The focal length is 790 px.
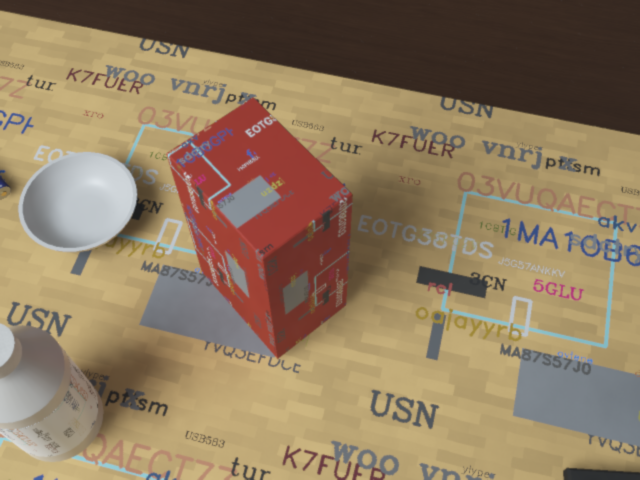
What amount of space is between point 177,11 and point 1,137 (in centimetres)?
122.1

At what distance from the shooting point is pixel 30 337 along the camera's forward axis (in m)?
0.468

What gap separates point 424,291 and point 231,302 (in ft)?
0.484

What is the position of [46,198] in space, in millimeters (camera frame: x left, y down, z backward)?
(221, -33, -634)

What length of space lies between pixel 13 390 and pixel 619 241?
1.497 ft

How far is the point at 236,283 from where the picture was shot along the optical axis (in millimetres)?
534

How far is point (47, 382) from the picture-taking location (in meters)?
0.463

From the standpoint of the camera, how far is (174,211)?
0.639 metres

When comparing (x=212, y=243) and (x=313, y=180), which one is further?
(x=212, y=243)

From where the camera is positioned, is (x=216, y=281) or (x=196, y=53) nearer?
(x=216, y=281)

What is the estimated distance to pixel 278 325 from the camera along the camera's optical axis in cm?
52.8

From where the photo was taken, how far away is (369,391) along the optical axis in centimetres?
56.5

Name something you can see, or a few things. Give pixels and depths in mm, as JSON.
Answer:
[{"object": "bowl", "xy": [77, 202], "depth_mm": 639}]

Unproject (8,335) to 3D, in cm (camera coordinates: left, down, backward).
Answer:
(17.4, 5.3, -44.0)

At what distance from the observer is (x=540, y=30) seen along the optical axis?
5.841ft

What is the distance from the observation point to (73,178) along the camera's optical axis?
644mm

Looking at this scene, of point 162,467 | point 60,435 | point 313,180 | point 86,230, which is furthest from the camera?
point 86,230

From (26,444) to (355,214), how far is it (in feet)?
0.973
